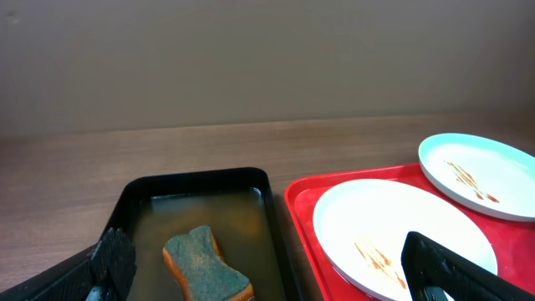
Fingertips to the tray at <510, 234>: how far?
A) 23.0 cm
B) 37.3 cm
B) 37.3 cm
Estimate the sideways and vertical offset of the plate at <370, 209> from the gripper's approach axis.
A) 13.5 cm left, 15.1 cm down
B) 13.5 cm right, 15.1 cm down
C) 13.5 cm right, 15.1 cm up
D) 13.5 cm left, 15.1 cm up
B) 13.5 cm right, 15.1 cm down
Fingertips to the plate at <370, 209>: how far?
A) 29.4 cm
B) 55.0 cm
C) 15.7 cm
A) 29.4 cm
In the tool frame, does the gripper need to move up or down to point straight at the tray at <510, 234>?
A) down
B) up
A) down
